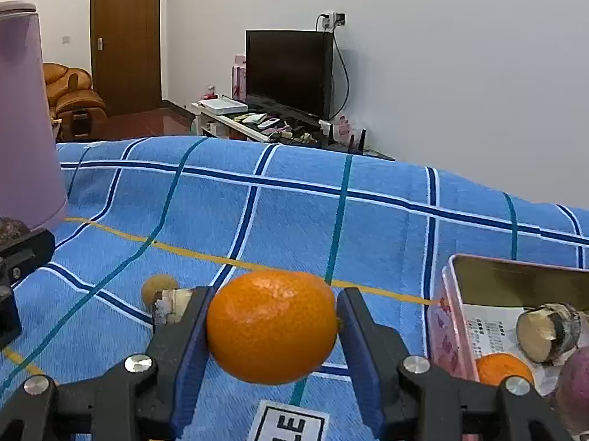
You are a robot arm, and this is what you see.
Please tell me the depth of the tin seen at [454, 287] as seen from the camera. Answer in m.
The camera is 0.186 m from the tin seen at [454, 287].
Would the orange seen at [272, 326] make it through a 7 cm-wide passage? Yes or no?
Yes
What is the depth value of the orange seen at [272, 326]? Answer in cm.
Around 9.3 cm.
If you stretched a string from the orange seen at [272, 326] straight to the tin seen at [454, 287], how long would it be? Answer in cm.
About 14.4 cm.
